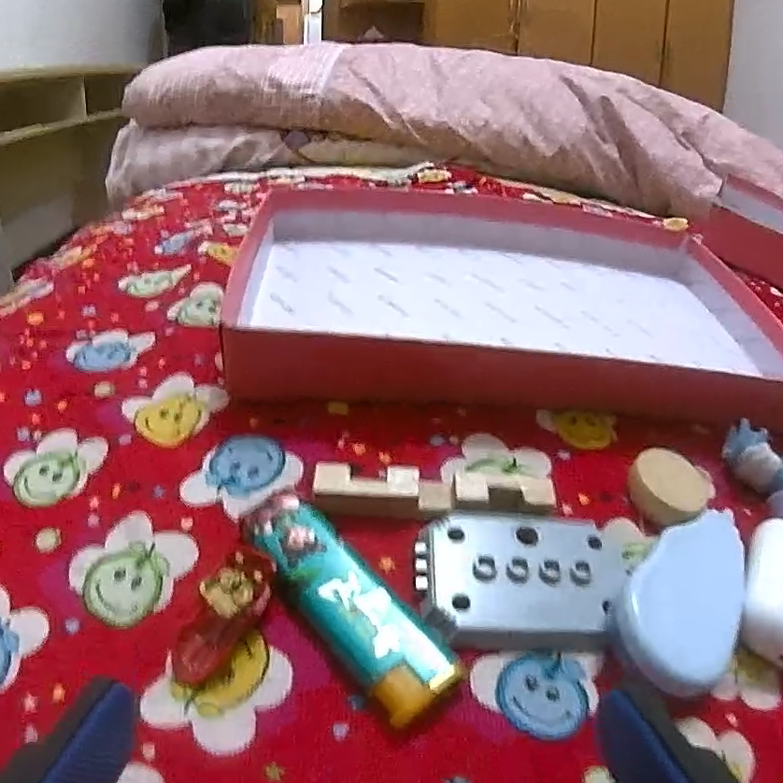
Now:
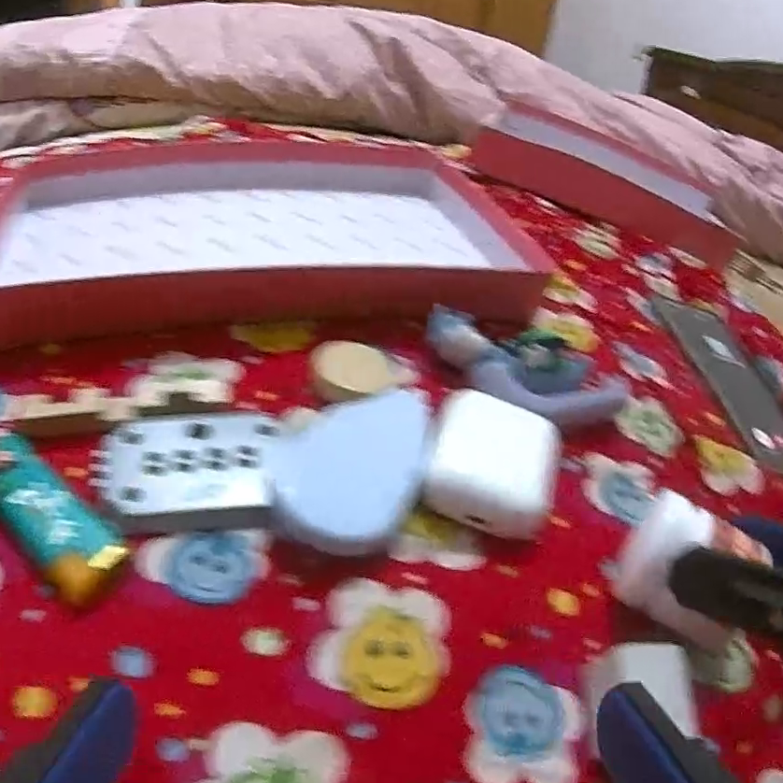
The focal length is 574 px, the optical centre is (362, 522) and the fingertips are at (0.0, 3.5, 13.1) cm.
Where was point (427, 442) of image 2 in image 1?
[746, 573]
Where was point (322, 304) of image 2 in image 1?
[621, 399]
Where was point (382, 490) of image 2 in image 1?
[720, 628]
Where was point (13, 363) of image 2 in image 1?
[290, 418]
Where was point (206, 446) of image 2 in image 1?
[538, 555]
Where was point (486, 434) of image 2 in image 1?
out of view
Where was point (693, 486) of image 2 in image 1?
out of view
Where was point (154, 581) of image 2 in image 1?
[488, 707]
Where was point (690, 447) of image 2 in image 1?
out of view
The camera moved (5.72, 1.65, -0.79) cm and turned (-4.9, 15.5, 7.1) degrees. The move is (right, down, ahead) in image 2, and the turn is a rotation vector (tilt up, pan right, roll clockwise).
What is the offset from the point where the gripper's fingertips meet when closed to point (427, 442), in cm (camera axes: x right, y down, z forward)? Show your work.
Same point in image 1: (746, 573)
Lens distortion: too large to triangulate
Depth: about 19.2 cm
Right of the camera = (x - centre x) * depth / focal length = (427 - 362) * 19.2 / 574 = 2.2 cm
Down from the camera = (y - centre y) * depth / focal length = (442 - 522) * 19.2 / 574 = -2.7 cm
Offset = (right, down, depth) - fingertips = (2.2, -2.7, 19.2) - (0.0, 3.5, 13.1) = (2.2, -6.2, 6.1) cm
Between the fingers? no
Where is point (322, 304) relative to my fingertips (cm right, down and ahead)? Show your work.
Same point in image 1: (621, 399)
Lens distortion: too large to triangulate
Depth: about 23.2 cm
Right of the camera: about -1.7 cm
Down from the camera: about -9.3 cm
Offset = (right, down, depth) - fingertips = (-1.7, -9.3, 23.2) - (0.0, 3.5, 13.1) = (-1.7, -12.8, 10.1) cm
Between the fingers? no
